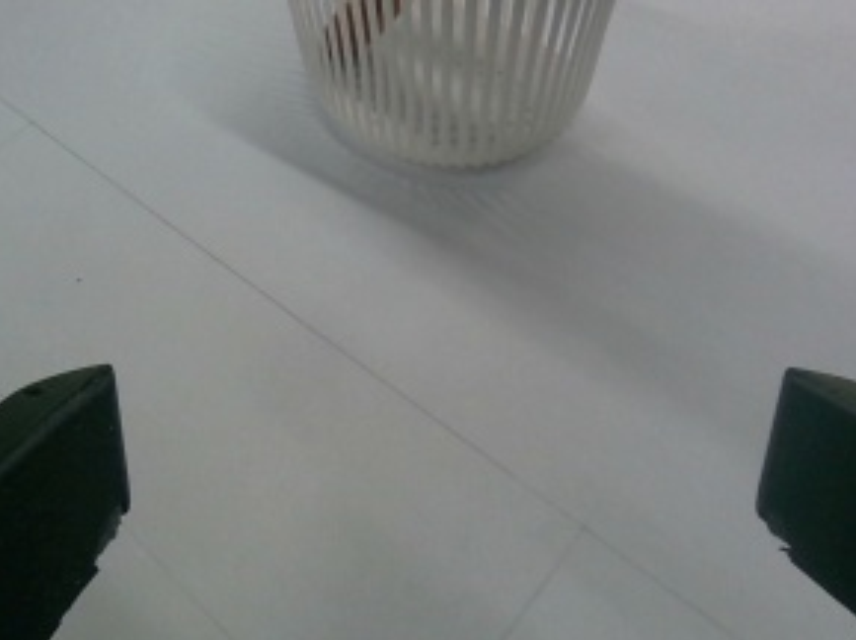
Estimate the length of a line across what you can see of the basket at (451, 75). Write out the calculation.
Actual span: about 11.1 cm
Opposite edges: (312, 84), (587, 84)
Span in pixels = 587 - 312 = 275 px
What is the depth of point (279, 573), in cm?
19.6
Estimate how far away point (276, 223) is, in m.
0.265
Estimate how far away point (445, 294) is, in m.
0.241
